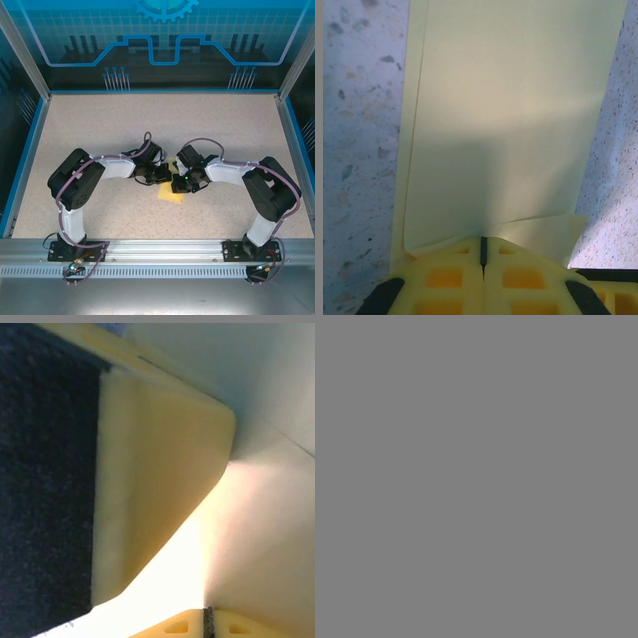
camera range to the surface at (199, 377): 7.7 cm
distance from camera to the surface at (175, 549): 9.4 cm
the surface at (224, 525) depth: 8.3 cm
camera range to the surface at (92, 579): 5.0 cm
